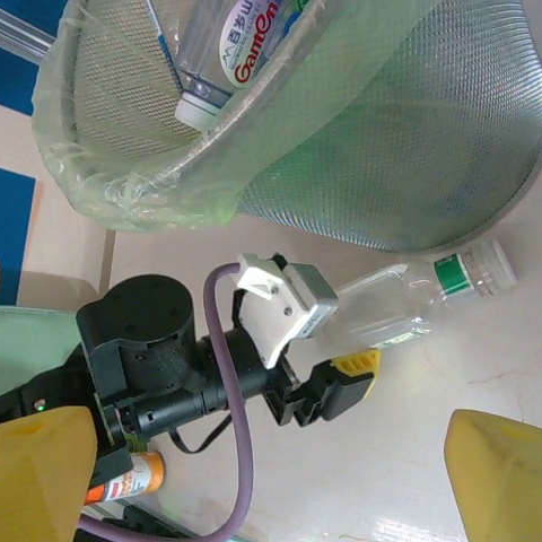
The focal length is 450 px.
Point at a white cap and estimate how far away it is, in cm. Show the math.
Position in the image: (194, 112)
Opposite edges: (190, 126), (203, 100)
Size in the image = sqrt((203 - 190)^2 + (126 - 100)^2) = 29 px
Actual size: about 1.8 cm
Distance = focal length * actual size / size in the image = 450 * 1.8 / 29 = 27.9 cm
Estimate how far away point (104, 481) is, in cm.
29.3
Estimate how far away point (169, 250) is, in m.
0.680
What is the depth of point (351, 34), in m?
0.150
